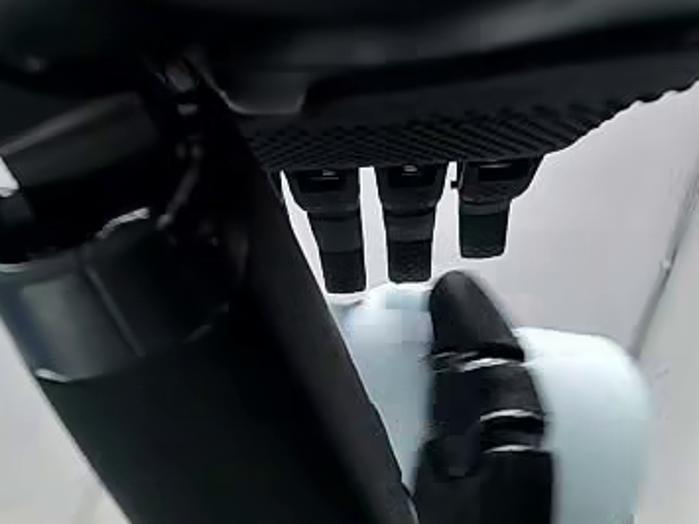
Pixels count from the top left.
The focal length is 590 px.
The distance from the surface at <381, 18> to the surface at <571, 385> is 15.5cm.
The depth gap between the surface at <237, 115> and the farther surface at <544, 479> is 9.8cm.
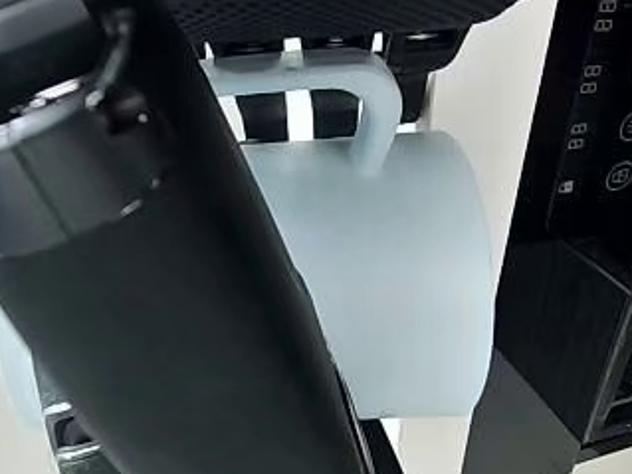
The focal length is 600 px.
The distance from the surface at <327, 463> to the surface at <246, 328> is 2.9cm.
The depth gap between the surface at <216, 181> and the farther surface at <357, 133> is 7.8cm.
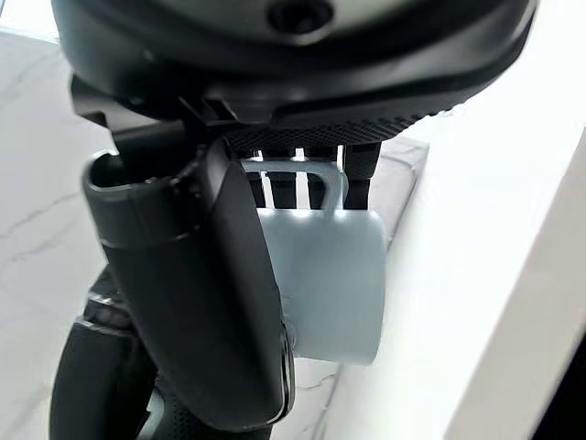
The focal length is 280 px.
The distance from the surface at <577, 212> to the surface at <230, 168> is 19.8cm.
